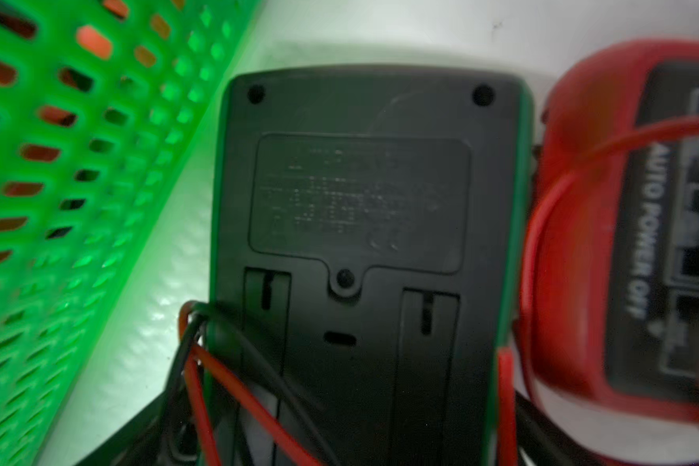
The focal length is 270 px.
(1) With pixel columns counted from the left edge, is the multimeter at (623, 340)'s column minus the centre column positive or negative?
Solution: positive
(2) Where would you grab the bright green basket at (89, 75), its right or left side, to pull it out toward the nearest side edge of the image?
Solution: left
